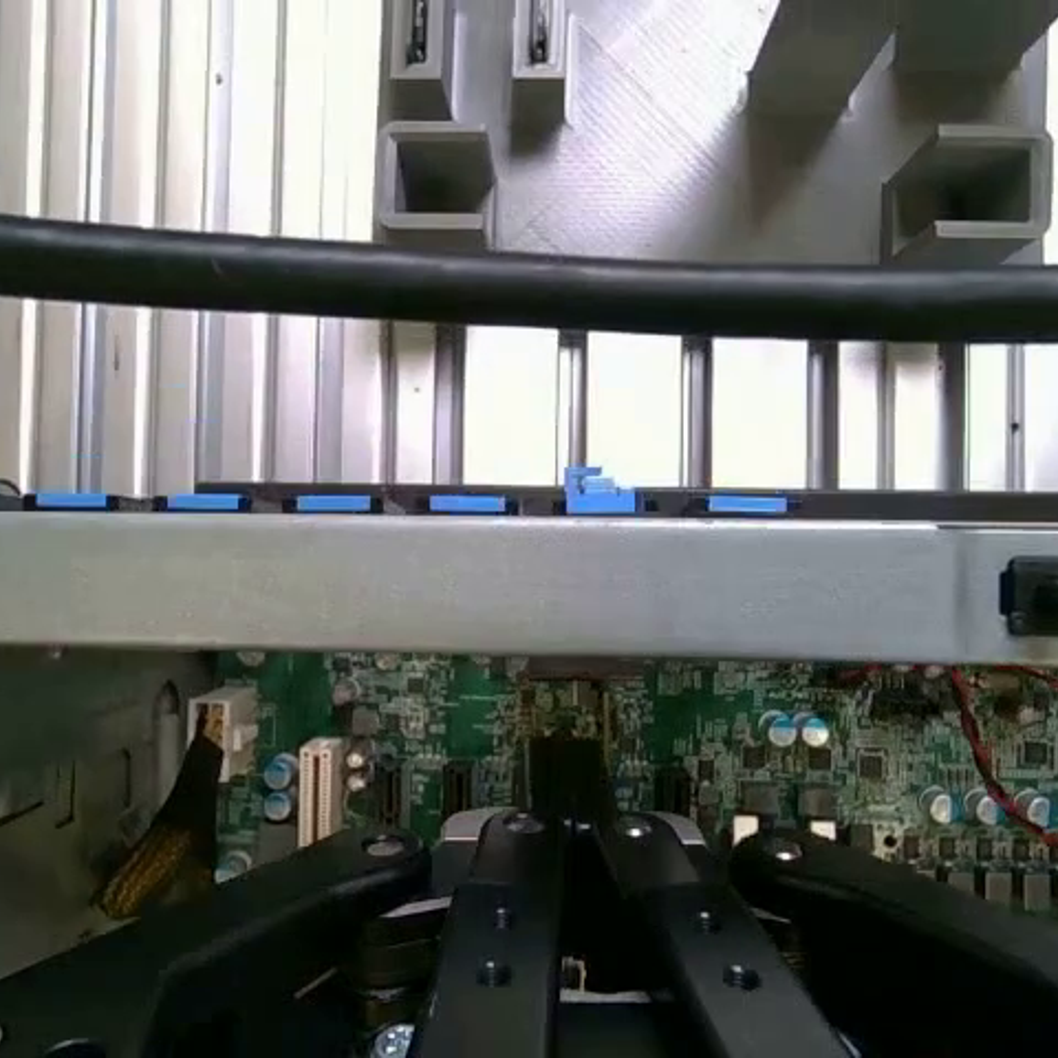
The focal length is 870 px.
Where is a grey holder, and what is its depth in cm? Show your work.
Position in the image: (970, 197)
Edge pixels: (882, 196), (1050, 196)
Apparent size = 1050 − 882 = 168 px
Actual size ≈ 4.8 cm
Distance = focal length × actual size / apparent size = 870 × 4.8 / 168 = 24.9 cm
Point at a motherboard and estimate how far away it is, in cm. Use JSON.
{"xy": [843, 750], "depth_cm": 25.1}
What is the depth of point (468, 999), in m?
0.075
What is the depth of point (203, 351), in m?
0.287
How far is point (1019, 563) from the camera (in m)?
0.102
